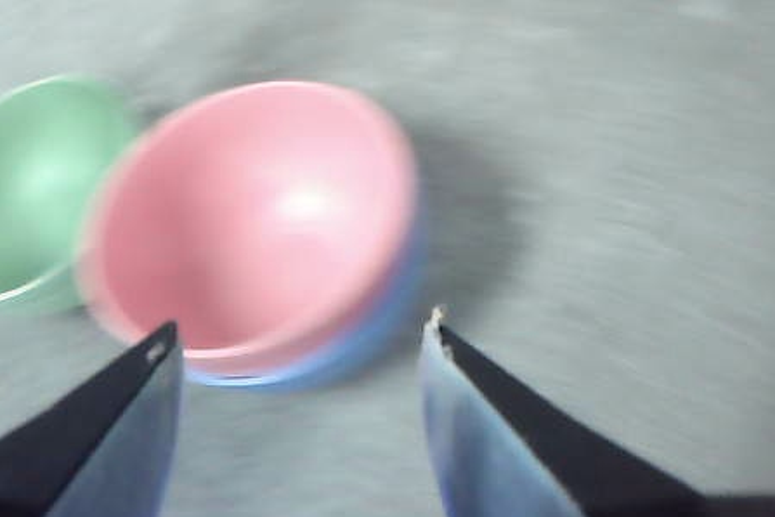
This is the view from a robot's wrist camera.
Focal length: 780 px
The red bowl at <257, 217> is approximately 0.147 meters in width.
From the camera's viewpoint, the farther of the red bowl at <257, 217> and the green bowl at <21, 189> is the green bowl.
